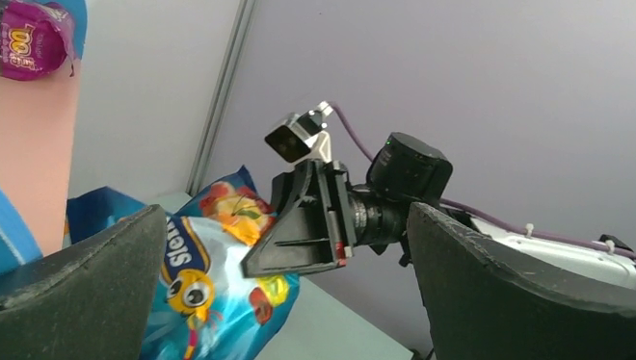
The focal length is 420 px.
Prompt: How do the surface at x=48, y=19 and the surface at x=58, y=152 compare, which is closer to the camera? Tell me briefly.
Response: The surface at x=58, y=152.

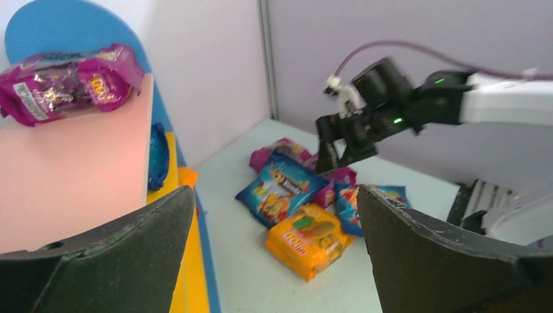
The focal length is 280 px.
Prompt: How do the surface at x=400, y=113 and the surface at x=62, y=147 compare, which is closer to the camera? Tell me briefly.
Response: The surface at x=62, y=147.

